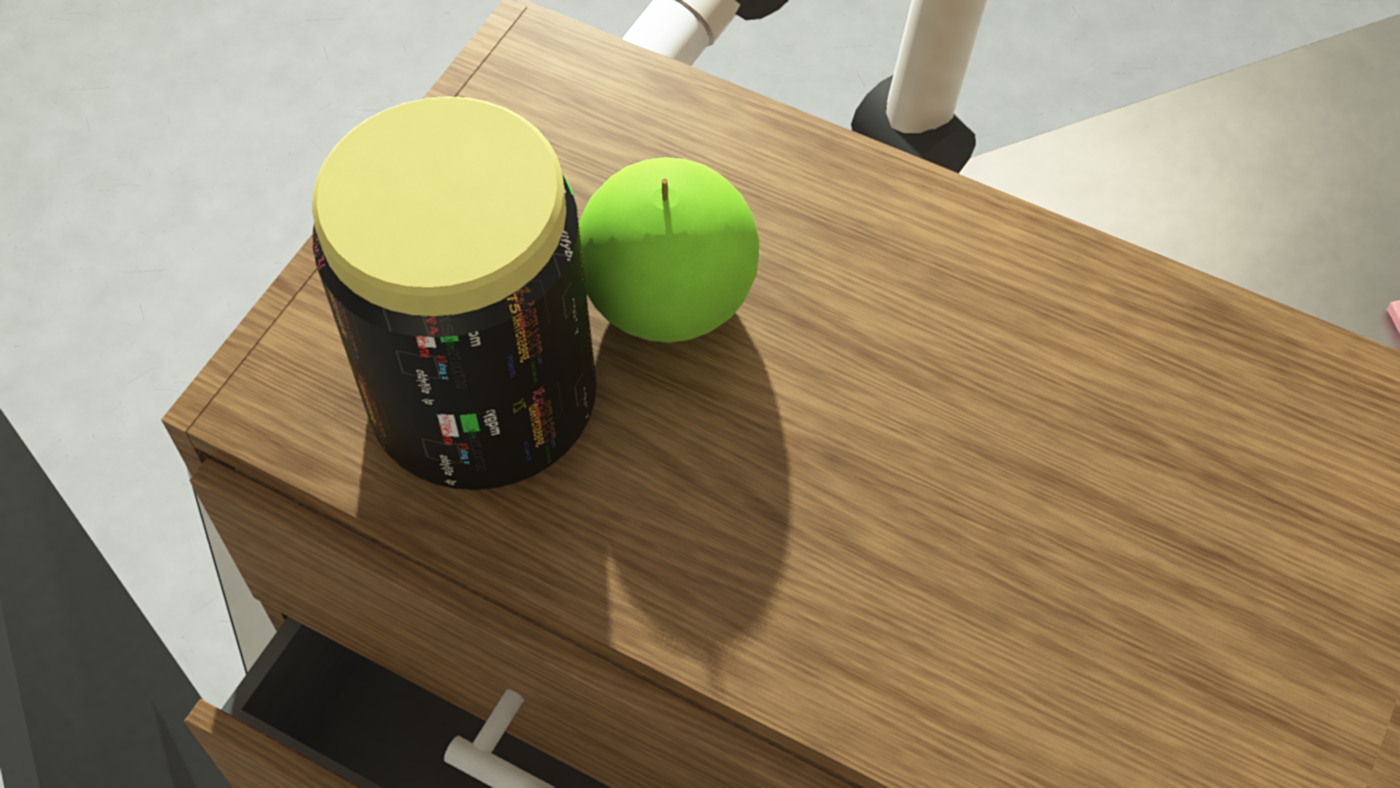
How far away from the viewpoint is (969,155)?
54.38 inches

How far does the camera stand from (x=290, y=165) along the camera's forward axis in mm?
2577

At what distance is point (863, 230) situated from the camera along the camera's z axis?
698 millimetres

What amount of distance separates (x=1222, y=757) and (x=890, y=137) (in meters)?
0.84

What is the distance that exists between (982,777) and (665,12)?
71.3cm

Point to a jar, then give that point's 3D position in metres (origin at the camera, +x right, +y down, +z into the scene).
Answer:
(458,289), at (-0.075, -0.032, 0.528)

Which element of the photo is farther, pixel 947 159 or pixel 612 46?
pixel 947 159

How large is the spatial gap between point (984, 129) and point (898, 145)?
130.1 cm

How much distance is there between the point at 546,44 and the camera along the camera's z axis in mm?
752

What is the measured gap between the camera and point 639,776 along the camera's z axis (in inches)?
26.32

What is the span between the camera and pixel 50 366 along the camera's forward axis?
2392 millimetres

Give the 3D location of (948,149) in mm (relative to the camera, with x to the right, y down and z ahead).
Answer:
(197, -194, 1352)

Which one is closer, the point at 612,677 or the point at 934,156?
the point at 612,677

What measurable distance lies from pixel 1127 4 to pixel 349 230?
240.8 cm

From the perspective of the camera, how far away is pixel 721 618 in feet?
2.00

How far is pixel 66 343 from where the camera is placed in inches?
94.94

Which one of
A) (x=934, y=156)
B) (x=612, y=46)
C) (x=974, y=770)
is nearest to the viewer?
(x=974, y=770)

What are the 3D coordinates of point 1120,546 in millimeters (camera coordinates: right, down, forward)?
(154, 56, 622)
